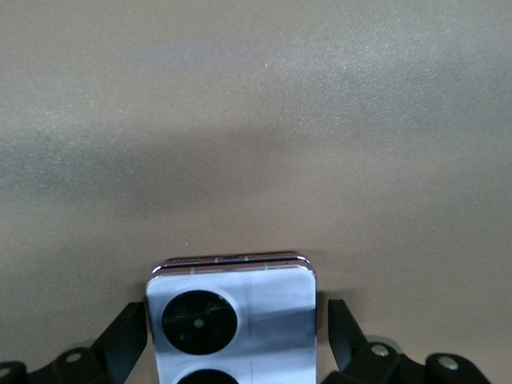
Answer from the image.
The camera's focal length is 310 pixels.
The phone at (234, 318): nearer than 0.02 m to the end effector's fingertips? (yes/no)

no

